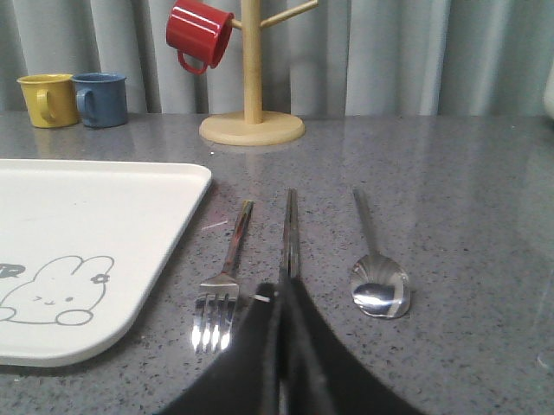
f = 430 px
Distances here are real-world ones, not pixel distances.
<question>Point <128, 280> and point <376, 194>: distance?</question>
<answer>23.7 cm.</answer>
<question>Quick one: depth of point <479, 292>?</question>
<answer>26.7 cm.</answer>
<question>Seen from the camera, which is farther off, point <131, 225> or point <438, 312>?</question>
<answer>Point <131, 225>.</answer>
<question>what depth is point <376, 194> at</question>
<answer>40.4 cm.</answer>
<question>Estimate how far from the lens point <357, 258> is.</question>
<answer>30.2 cm.</answer>
<question>Depth of point <128, 280> from the viewer?</question>
<answer>27.7 cm.</answer>
